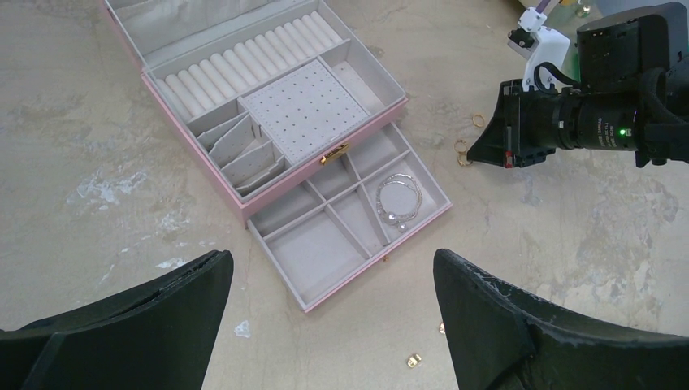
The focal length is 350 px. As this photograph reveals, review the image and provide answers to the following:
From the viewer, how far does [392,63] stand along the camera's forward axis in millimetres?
523

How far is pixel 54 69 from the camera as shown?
402mm

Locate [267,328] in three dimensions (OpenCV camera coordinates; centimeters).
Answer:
(-8.6, 13.7, 36.5)

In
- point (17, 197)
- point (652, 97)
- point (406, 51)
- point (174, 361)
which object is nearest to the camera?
point (174, 361)

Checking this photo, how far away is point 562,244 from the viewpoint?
48.7 cm

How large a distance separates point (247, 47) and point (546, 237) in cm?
46.1

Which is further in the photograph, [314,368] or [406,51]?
[406,51]

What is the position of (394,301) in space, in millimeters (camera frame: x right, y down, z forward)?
(52, 119, 406)

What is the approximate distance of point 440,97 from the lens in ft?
1.715

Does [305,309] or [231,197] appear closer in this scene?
[231,197]

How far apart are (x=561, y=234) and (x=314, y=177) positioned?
359mm

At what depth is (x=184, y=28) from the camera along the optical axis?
354 mm

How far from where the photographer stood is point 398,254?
0.426m

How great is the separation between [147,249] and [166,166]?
0.315 feet

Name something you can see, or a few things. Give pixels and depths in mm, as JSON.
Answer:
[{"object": "open pink box", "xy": [313, 251], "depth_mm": 396}]

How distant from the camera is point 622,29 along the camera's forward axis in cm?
27.8

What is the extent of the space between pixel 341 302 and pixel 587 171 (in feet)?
1.445

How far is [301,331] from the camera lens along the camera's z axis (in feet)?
1.221
